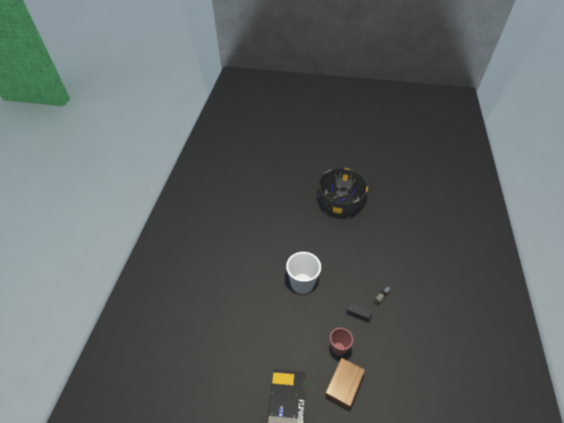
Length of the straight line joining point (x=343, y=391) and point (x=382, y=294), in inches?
9.4
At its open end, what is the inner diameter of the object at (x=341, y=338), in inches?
1.6
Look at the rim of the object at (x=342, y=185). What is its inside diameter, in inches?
4.8
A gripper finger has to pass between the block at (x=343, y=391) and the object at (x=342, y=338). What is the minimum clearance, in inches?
0.3
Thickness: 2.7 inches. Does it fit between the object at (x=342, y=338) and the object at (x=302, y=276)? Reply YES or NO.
YES.
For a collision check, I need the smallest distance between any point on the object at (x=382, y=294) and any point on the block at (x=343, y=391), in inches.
6.2
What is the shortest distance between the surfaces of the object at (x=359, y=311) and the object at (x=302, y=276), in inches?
3.5
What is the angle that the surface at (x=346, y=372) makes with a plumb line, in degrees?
90
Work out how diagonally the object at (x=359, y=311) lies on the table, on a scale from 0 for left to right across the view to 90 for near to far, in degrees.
24
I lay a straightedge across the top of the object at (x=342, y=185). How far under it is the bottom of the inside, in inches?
3.0
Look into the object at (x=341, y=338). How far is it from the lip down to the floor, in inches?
2.1
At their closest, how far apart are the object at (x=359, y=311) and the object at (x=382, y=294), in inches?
1.1
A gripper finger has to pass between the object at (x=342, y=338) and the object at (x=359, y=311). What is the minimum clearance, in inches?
2.4
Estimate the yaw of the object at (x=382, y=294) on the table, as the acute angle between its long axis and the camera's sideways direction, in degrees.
47
